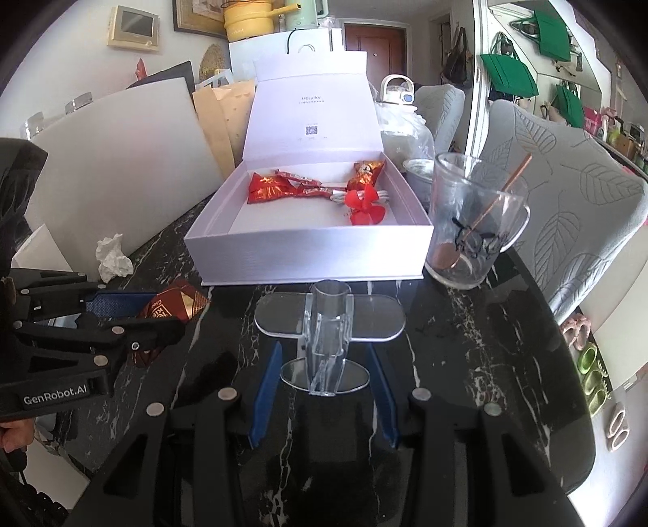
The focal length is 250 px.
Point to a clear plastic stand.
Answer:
[328,324]

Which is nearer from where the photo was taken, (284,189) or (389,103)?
(284,189)

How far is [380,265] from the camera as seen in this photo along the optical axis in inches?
8.68

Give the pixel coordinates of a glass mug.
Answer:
(466, 227)

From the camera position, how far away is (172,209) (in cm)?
33.8

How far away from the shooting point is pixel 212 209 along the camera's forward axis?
257mm

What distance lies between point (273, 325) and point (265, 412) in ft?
0.167

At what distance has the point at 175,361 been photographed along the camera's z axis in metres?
0.178

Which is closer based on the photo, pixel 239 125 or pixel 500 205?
pixel 500 205

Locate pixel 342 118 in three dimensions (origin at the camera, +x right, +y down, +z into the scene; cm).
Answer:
(3.4, -27.2, 35.4)

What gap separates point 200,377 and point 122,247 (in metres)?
0.258

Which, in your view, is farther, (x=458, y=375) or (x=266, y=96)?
(x=266, y=96)

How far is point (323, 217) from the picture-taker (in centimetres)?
30.8

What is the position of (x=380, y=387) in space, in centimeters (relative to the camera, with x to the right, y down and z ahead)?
(2.3, 4.2, 8.9)

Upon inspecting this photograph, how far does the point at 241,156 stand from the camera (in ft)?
1.351

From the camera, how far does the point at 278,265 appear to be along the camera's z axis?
0.220 metres

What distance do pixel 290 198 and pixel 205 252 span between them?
7.11 inches

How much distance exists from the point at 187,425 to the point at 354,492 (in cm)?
11.2

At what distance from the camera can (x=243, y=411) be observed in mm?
72

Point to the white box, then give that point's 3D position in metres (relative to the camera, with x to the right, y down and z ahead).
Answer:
(312, 247), at (-0.008, -0.027, 0.207)
